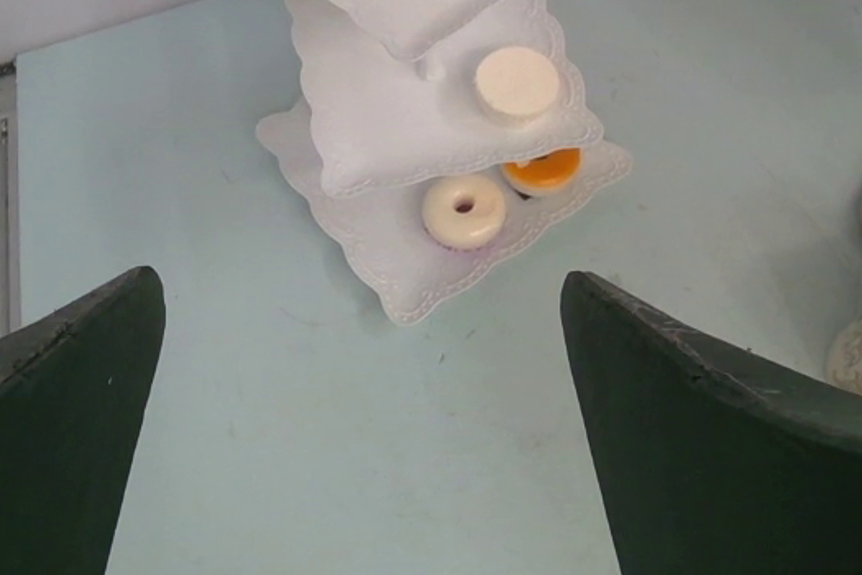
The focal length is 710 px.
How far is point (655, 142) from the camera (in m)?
0.619
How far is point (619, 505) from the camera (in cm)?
11.7
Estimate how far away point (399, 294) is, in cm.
57.0
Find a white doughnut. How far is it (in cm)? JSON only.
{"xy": [465, 199], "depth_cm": 58.1}
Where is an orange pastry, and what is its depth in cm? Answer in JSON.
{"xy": [532, 184], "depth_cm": 58.1}
